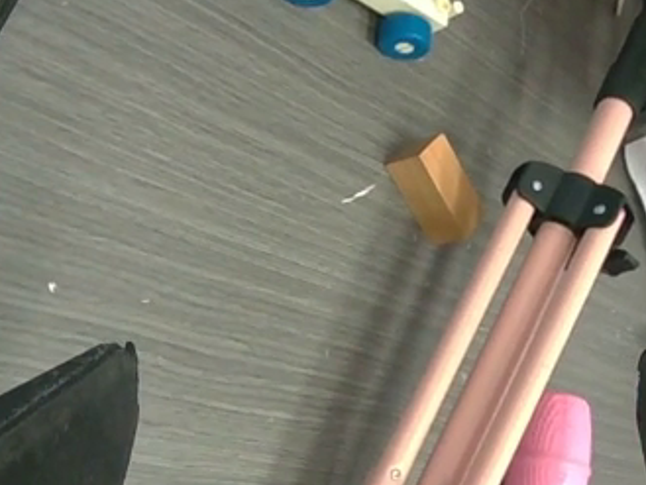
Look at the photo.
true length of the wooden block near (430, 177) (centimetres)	5.2
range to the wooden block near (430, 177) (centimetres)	41.7
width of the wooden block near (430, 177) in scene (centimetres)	3.3
